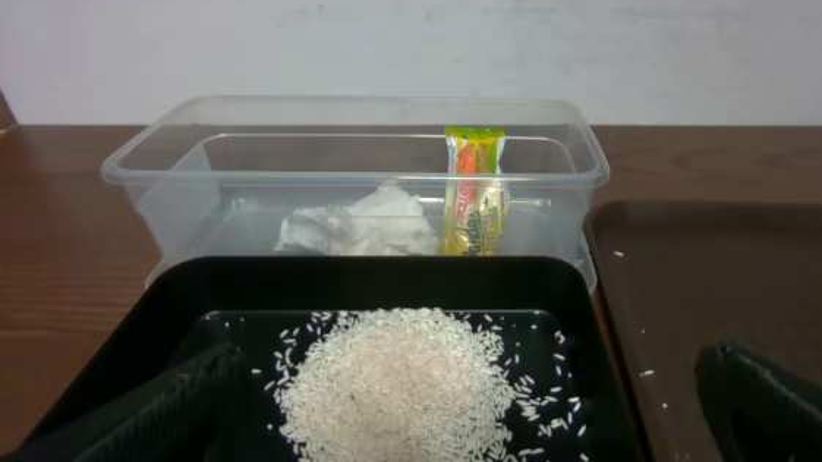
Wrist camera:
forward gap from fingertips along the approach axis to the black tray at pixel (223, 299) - 0.19 m
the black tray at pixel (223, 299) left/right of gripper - left
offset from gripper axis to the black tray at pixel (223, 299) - 0.17 m left; 0.13 m down
